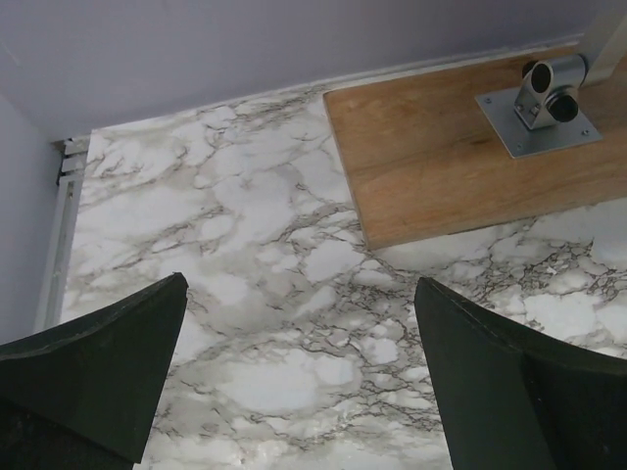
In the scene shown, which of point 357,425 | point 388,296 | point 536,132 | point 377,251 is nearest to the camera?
point 357,425

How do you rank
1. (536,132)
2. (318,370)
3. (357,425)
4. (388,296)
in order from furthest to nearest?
1. (536,132)
2. (388,296)
3. (318,370)
4. (357,425)

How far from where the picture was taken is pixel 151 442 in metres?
0.304

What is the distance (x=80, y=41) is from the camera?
41.0cm

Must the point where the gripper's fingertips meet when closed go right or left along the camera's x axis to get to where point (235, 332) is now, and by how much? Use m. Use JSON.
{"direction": "left", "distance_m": 0.066}

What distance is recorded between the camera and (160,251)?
0.393 meters

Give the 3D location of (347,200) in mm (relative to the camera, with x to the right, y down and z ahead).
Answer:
(33, -42, 406)

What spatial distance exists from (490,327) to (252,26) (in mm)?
446

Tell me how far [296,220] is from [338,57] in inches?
9.30

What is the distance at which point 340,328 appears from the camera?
1.111 feet

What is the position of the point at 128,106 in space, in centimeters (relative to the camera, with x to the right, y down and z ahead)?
(-24.1, -17.2, 49.1)

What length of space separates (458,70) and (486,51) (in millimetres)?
63

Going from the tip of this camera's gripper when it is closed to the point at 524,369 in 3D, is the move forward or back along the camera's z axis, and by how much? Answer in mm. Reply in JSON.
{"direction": "back", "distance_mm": 76}

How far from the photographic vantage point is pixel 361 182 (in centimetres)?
39.9

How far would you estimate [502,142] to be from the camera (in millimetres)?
410

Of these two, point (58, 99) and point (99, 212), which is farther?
point (58, 99)

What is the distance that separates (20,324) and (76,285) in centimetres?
6.9

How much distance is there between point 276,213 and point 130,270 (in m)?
0.158

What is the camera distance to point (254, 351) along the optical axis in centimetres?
33.5

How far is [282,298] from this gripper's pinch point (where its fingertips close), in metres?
0.212

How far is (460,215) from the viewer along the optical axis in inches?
14.57

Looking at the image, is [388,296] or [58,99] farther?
[58,99]

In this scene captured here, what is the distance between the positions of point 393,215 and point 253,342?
0.177 metres

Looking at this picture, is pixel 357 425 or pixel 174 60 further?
pixel 174 60

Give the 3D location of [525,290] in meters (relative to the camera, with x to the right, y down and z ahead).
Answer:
(0.188, 0.045, 0.342)

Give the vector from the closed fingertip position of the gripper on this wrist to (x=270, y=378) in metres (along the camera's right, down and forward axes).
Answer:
(-0.032, 0.098, 0.173)

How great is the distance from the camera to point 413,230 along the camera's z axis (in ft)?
1.201
